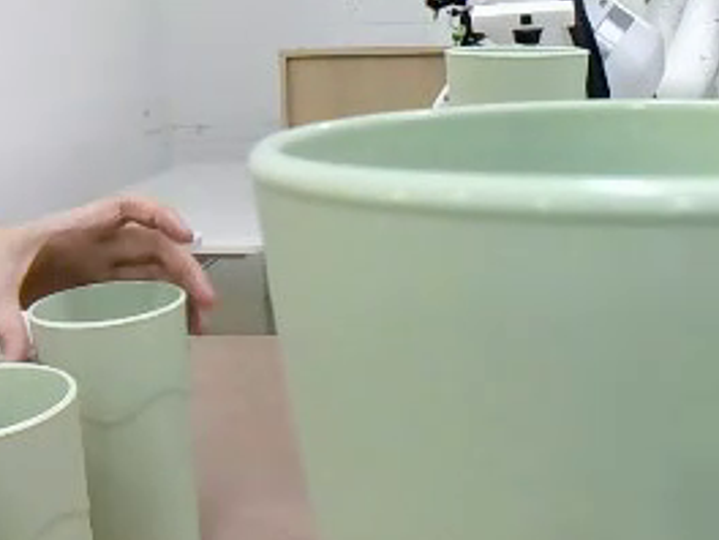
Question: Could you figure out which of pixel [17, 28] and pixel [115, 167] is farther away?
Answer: pixel [115, 167]

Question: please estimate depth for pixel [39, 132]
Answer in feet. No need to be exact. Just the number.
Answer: 8

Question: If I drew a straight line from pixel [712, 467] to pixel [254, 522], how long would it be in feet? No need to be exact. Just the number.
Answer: 2

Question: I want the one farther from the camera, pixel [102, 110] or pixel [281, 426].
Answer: pixel [102, 110]

